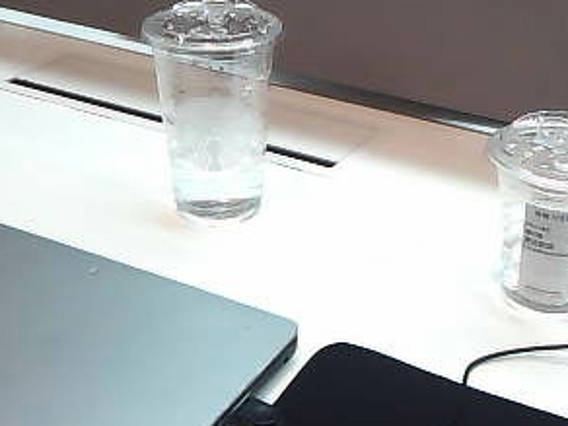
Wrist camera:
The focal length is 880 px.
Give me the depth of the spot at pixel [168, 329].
The picture puts the spot at pixel [168, 329] at a depth of 51.6cm.

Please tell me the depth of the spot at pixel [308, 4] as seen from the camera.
From where the picture was taken, the spot at pixel [308, 4] is about 83.3cm away.

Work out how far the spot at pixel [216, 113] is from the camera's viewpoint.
The depth at the spot at pixel [216, 113] is 60.8cm.

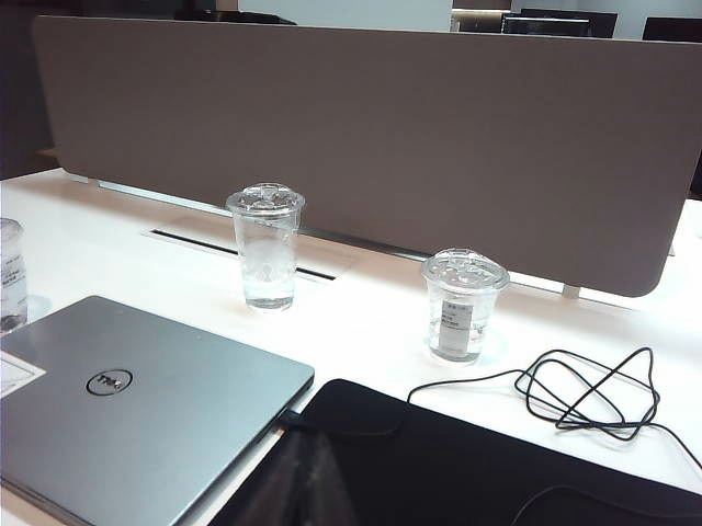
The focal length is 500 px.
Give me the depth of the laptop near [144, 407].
The picture puts the laptop near [144, 407] at a depth of 44.8cm.

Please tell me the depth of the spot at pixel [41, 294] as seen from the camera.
From where the picture was taken, the spot at pixel [41, 294] is about 66.8cm away.

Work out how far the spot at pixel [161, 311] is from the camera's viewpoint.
The depth at the spot at pixel [161, 311] is 64.0cm.

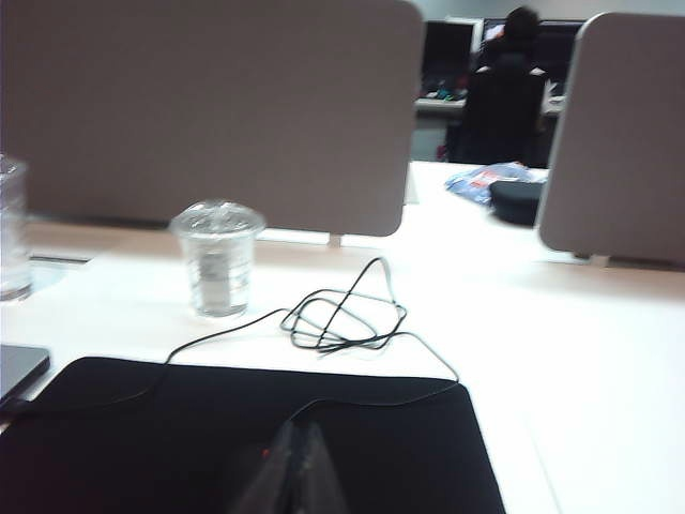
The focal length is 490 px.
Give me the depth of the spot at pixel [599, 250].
The picture puts the spot at pixel [599, 250] at a depth of 72.8cm.

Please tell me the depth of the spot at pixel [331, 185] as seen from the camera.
From where the picture was taken, the spot at pixel [331, 185] is about 71.2cm away.

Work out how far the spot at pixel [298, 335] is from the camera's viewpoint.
The depth at the spot at pixel [298, 335] is 51.3cm.

